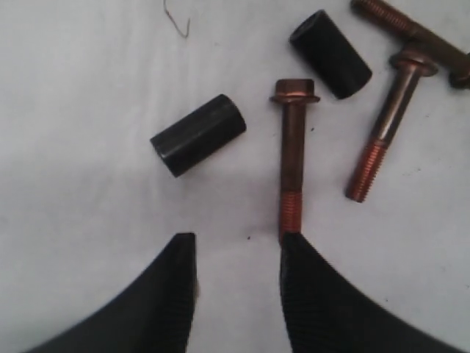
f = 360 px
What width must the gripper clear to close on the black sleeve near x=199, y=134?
Something like 1.7cm.
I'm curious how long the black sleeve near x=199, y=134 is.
3.5cm end to end.
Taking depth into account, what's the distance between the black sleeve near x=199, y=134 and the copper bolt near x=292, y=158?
Best guess: 4.3cm.
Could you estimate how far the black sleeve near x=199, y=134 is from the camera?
13.6cm, roughly.
